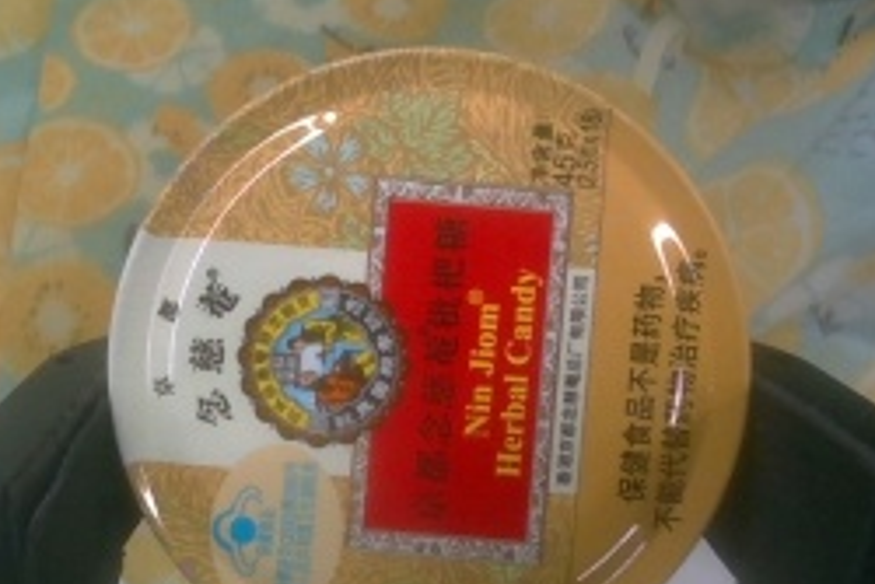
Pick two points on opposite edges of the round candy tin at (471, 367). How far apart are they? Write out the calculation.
True span ≈ 6.2 cm
Endpoints: (113, 367), (747, 367)
Apparent span = 747 − 113 = 634 px
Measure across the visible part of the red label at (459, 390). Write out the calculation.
True span ≈ 3.2 cm
Endpoints: (448, 536), (474, 205)
Apparent span = √((474 − 448)² + (536 − 205)²) = 332 px
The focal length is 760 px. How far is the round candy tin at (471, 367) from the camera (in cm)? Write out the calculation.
Depth = focal length × true span ÷ apparent span = 760 × 6.2 ÷ 634 = 7.4 cm
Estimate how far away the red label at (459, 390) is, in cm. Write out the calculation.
Depth = focal length × true span ÷ apparent span = 760 × 3.2 ÷ 332 = 7.3 cm
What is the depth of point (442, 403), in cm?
7.4
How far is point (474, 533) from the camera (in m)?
0.075
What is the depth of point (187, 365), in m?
0.073
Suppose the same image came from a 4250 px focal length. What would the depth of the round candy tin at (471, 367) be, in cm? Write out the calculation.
Depth = focal length × true span ÷ apparent span = 4250 × 6.2 ÷ 634 = 41.6 cm
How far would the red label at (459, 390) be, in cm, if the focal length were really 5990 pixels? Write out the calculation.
Depth = focal length × true span ÷ apparent span = 5990 × 3.2 ÷ 332 = 57.7 cm
